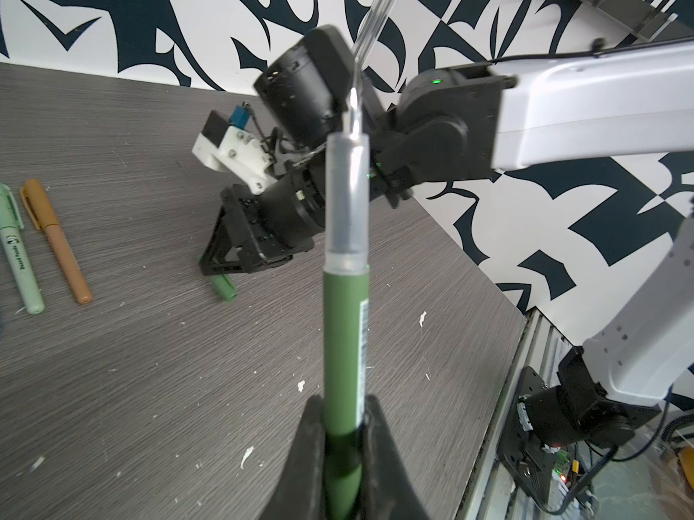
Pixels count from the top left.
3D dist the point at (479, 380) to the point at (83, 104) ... 67 centimetres
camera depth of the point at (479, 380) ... 45 centimetres
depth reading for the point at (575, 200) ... 59 centimetres
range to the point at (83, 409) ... 21 centimetres
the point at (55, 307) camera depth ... 24 centimetres
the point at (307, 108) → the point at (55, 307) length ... 26 centimetres
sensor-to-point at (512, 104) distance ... 17 centimetres
